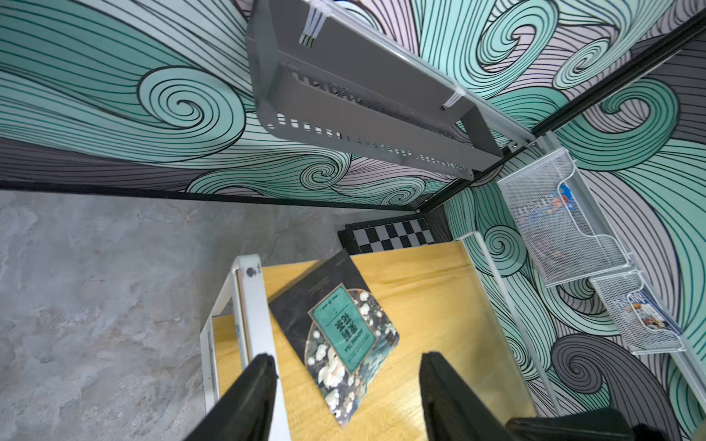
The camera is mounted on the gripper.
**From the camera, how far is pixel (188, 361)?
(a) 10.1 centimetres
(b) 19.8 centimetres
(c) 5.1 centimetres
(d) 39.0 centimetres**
d

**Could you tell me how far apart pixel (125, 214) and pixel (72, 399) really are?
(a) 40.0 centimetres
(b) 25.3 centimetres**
b

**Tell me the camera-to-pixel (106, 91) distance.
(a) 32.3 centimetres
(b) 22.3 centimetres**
a

